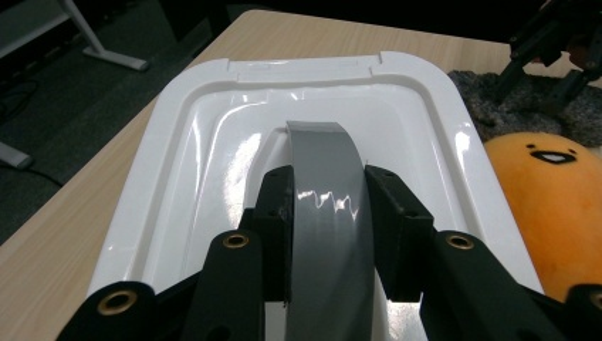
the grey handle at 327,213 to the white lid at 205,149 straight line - 11 cm
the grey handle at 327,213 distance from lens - 8 cm
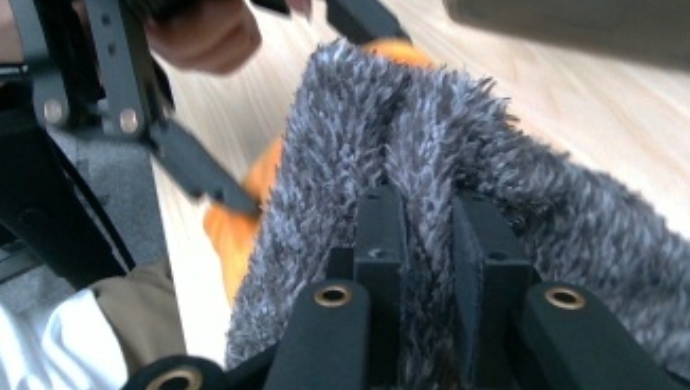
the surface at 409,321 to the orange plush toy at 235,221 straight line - 8 cm
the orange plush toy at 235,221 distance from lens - 15 cm
